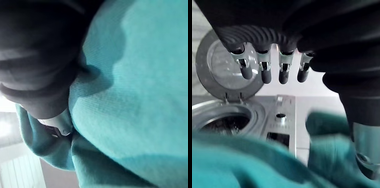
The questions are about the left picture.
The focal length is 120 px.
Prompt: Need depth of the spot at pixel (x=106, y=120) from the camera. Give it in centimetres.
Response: It's 6.5 cm away.

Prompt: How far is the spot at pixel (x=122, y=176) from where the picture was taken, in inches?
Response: Around 2.5 in.

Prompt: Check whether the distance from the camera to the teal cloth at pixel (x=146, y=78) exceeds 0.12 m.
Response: no

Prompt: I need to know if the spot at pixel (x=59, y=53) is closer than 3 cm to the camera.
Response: no

